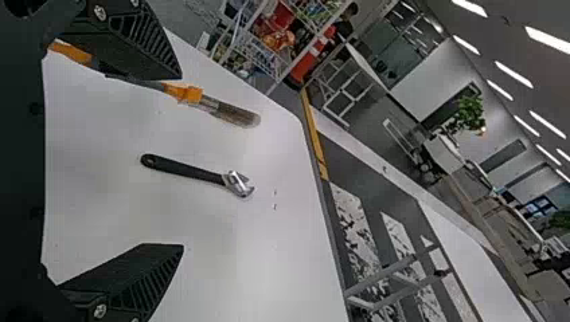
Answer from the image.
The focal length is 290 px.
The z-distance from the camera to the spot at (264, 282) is 0.42 metres.
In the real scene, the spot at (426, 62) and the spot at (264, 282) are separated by 8.32 metres, point to point.
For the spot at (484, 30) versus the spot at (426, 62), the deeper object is the spot at (426, 62).
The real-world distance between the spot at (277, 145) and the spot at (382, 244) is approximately 2.05 metres.
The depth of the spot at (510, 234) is 6.40 metres.
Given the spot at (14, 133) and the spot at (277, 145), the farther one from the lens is the spot at (277, 145).
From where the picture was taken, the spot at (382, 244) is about 2.45 metres away.
